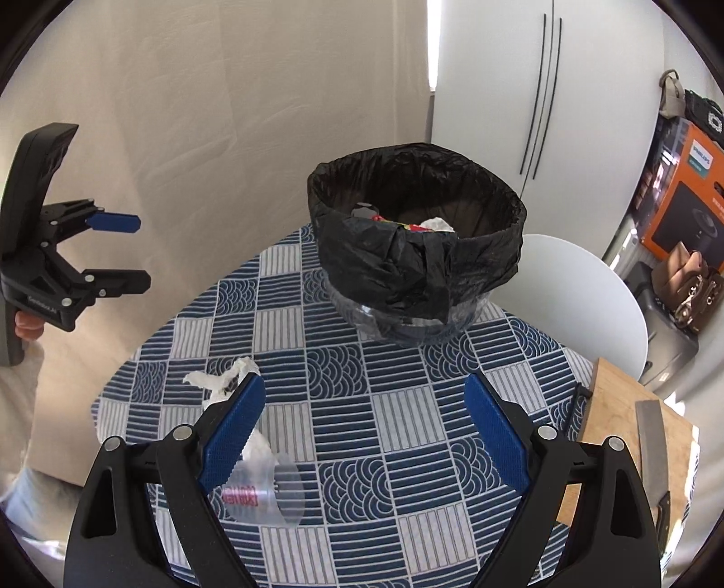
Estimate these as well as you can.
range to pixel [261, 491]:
0.183 m
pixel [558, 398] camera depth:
0.291 m
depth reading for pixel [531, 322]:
0.483 m
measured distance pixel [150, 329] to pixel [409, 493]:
0.642 m
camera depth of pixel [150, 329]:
0.527 m
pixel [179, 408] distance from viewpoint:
0.299 m
